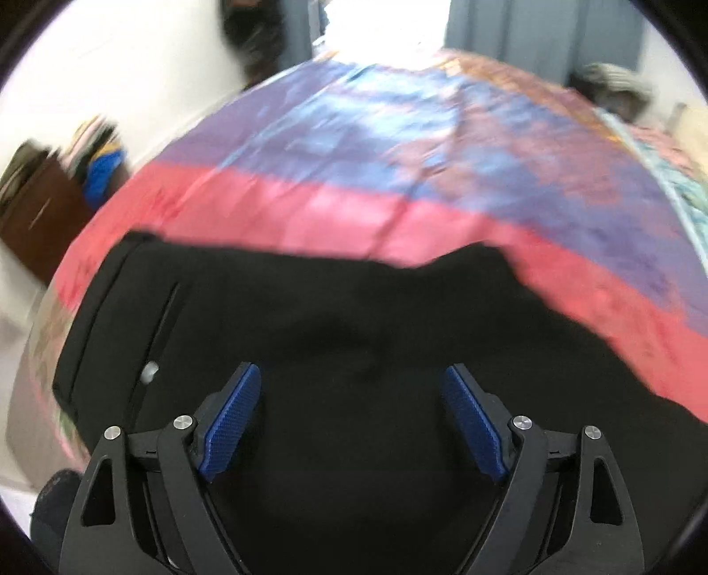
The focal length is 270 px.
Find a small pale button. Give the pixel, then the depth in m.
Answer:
(150, 370), 0.128 m

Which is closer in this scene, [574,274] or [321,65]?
[574,274]

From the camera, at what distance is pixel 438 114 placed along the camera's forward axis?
14.44 inches

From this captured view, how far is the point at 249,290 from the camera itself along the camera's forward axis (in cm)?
15.6

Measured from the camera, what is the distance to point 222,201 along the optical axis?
25.1 centimetres

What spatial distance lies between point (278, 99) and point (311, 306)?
0.485 meters

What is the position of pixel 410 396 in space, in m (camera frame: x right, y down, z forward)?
(0.029, 0.050, 0.122)

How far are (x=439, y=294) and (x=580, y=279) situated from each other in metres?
0.177

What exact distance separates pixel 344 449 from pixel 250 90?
27.54 inches

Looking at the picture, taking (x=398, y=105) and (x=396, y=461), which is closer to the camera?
(x=396, y=461)

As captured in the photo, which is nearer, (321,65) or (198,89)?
(321,65)

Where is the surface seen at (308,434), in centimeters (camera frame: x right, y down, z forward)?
(-1.9, 6.5, 11.2)

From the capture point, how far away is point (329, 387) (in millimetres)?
126

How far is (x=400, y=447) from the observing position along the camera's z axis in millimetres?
107

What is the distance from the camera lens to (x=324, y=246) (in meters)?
0.212

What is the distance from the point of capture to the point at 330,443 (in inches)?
4.30

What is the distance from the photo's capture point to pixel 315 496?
9.4cm

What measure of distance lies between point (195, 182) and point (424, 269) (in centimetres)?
28.7
